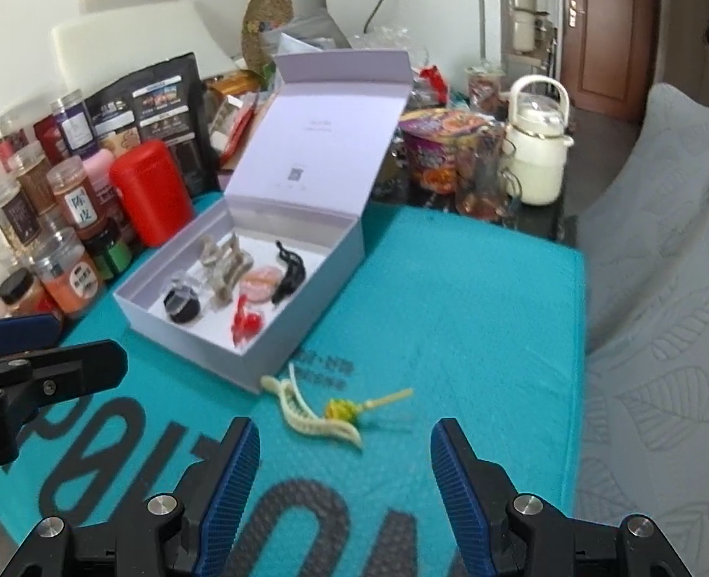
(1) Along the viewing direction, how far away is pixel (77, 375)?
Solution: About 109 millimeters.
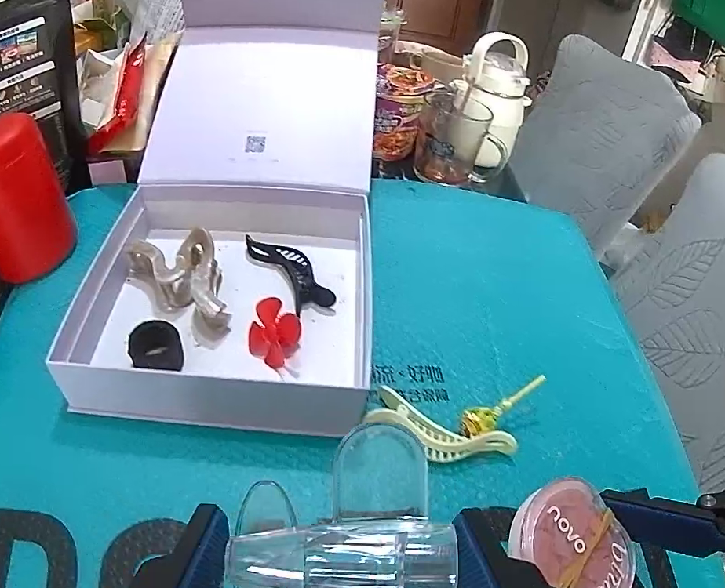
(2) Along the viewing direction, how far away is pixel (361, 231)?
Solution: About 455 millimeters.
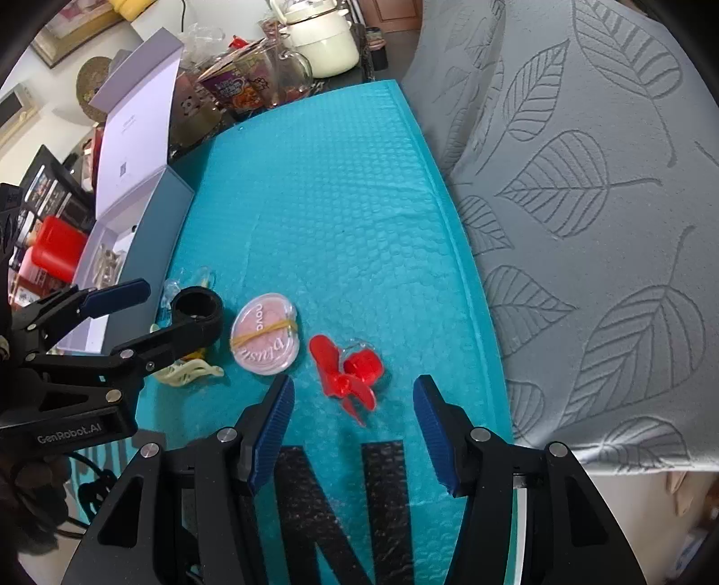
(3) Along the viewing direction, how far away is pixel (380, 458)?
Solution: About 138 millimeters.
